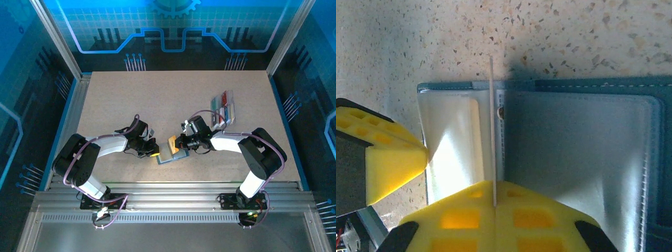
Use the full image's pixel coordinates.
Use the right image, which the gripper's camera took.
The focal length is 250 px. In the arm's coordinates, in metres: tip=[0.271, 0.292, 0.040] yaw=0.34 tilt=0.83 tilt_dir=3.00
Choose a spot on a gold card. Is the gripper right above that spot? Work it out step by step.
Gold card: at (476, 136)
Spot straight below the gripper: (535, 173)
Error right in the picture ≈ -0.034 m
Error up in the picture ≈ 0.012 m
Picture right, in the arm's axes = (cos(yaw), sin(yaw)) = (cos(0.34), sin(0.34)) = (0.943, 0.333)
Picture up, in the arm's axes = (-sin(yaw), cos(yaw)) = (-0.333, 0.943)
Move = error right × picture right + error up × picture up = -0.034 × (0.943, 0.333) + 0.012 × (-0.333, 0.943) = (-0.036, 0.000) m
Goal = tip + move = (0.271, 0.292) + (-0.036, 0.000) = (0.235, 0.292) m
Length of the move = √((-0.036)² + 0.000²) = 0.036 m
Lined up (within 0.02 m)? 0.036 ≥ 0.02, so no
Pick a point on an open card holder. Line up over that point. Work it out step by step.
Open card holder: at (588, 136)
Spot straight below the gripper: (535, 173)
Error right in the picture ≈ 0.023 m
Error up in the picture ≈ 0.021 m
Picture right, in the arm's axes = (cos(yaw), sin(yaw)) = (cos(0.34), sin(0.34)) = (0.943, 0.333)
Picture up, in the arm's axes = (-sin(yaw), cos(yaw)) = (-0.333, 0.943)
Move = error right × picture right + error up × picture up = 0.023 × (0.943, 0.333) + 0.021 × (-0.333, 0.943) = (0.015, 0.027) m
Goal = tip + move = (0.271, 0.292) + (0.015, 0.027) = (0.286, 0.319) m
Length of the move = √(0.015² + 0.027²) = 0.031 m
Lined up before moving (within 0.02 m)? 0.031 ≥ 0.02, so no
